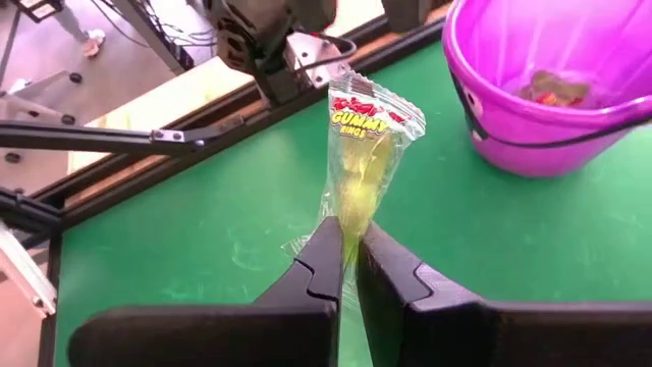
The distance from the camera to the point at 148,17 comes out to 133.6 centimeters.
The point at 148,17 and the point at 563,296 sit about 159.5 centimeters from each other.
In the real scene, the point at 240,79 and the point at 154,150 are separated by 17.1 centimeters, point to point.
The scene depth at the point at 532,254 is 28.2 centimeters.
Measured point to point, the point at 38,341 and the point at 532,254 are 52.8 centimeters apart.
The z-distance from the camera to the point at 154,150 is 39.6 centimeters.
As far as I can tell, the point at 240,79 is 49.4 centimeters from the camera.
